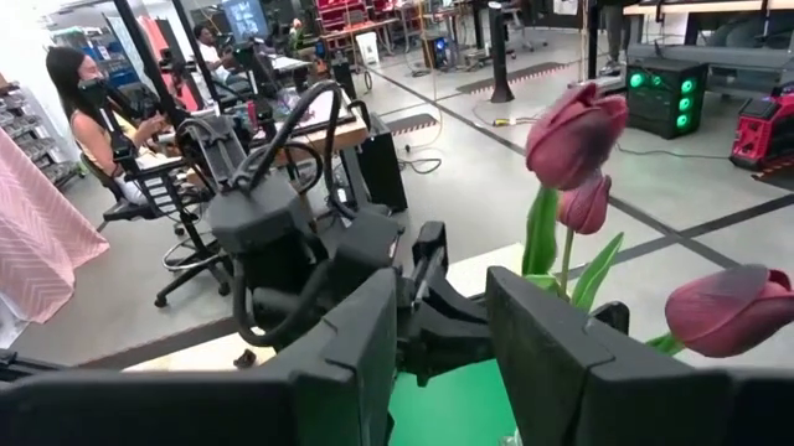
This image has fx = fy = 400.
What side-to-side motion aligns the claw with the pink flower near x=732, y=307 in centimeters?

right: 12.8

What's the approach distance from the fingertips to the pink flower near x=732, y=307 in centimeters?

4.5

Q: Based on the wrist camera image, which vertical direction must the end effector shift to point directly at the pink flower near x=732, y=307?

down

